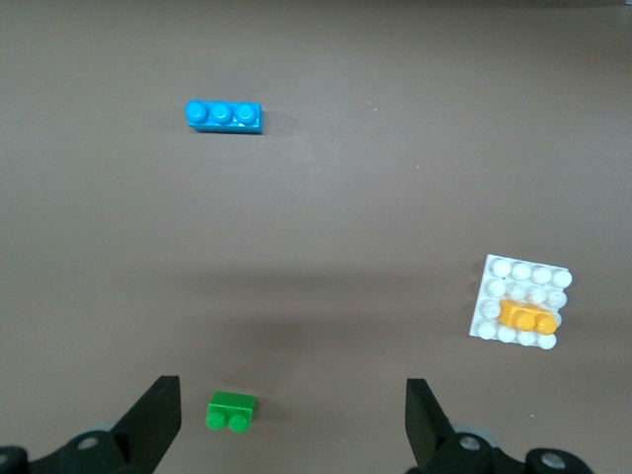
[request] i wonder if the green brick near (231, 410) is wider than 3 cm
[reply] Yes.
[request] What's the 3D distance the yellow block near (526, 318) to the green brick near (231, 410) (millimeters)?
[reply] About 438 mm.
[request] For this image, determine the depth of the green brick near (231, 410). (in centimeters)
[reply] About 54.4 cm.
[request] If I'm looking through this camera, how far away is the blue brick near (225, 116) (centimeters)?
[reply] About 49.1 cm.
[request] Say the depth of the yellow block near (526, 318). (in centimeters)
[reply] About 53.5 cm.
